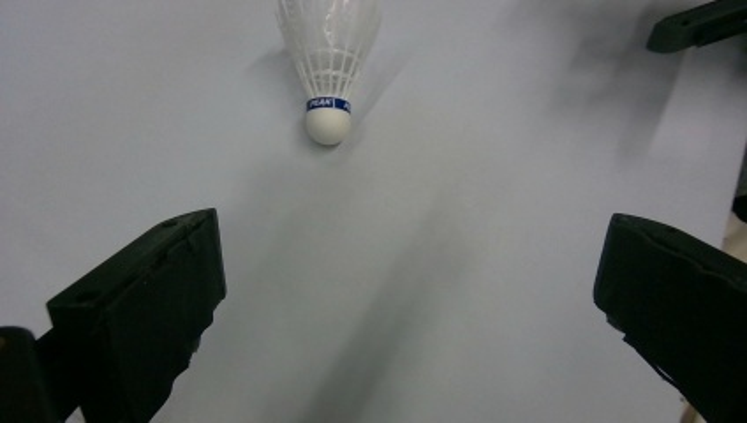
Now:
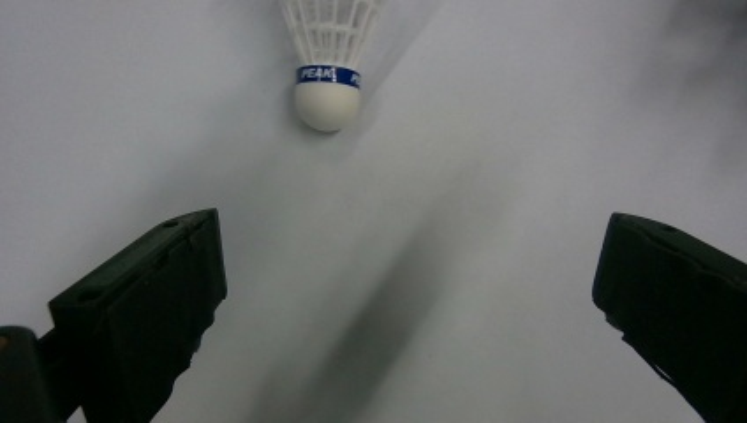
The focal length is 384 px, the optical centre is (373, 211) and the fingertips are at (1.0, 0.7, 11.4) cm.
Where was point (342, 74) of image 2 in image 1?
[338, 103]
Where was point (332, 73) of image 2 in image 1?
[331, 101]
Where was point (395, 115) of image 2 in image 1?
[377, 134]
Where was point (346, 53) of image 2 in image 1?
[340, 89]
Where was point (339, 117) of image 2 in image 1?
[337, 133]
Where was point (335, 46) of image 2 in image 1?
[332, 85]
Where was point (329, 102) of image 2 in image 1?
[329, 121]
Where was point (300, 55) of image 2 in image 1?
[308, 94]
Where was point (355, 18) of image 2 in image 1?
[345, 66]
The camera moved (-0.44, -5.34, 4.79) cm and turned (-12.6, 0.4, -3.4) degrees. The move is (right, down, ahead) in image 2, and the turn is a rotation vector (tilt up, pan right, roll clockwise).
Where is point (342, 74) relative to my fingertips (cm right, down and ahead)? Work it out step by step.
Same point in image 1: (338, 103)
Lens distortion: small
With the camera's turn undone = (338, 103) rotated by (12.6, -0.4, 3.4) degrees = (342, 2)
Parallax in y = 2 − 74 = -72 px
Pixels from centre = 2 − 211 = -209 px
Depth = (focal length × move down − pixels from centre × move ahead) / parallax = (384 × (-5.34) − (-209) × 4.79) / (-72) = (-2050.56 − (-1001.11)) / (-72) = -1049.45 / (-72) = 14.6 cm
Right of the camera = (x − centre x) × depth / focal length = (342 − 373) × 14.6 / 384 = -1.2 cm
Down from the camera = (y − centre y) × depth / focal length = (74 − 211) × 14.6 / 384 = -5.2 cm
Offset = (right, down, depth) − fingertips = (-1.2, -5.2, 14.6) − (1.0, 0.7, 11.4) = (-2.2, -5.9, 3.2) cm
If I closed now, would that point be between the fingertips? no
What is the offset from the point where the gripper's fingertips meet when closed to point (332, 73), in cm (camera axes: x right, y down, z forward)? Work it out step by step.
Same point in image 1: (331, 101)
Lens distortion: small
With the camera's turn undone = (331, 101) rotated by (12.6, -0.4, 3.4) degrees = (334, -1)
Parallax in y = -1 − 73 = -74 px
Pixels from centre = -1 − 211 = -212 px
Depth = (focal length × move down − pixels from centre × move ahead) / parallax = (384 × (-5.34) − (-212) × 4.79) / (-74) = (-2050.56 − (-1015.48)) / (-74) = -1035.08 / (-74) = 14.0 cm
Right of the camera = (x − centre x) × depth / focal length = (332 − 373) × 14.0 / 384 = -1.5 cm
Down from the camera = (y − centre y) × depth / focal length = (73 − 211) × 14.0 / 384 = -5.0 cm
Offset = (right, down, depth) − fingertips = (-1.5, -5.0, 14.0) − (1.0, 0.7, 11.4) = (-2.5, -5.7, 2.6) cm
If I closed now, would that point be between the fingertips? no
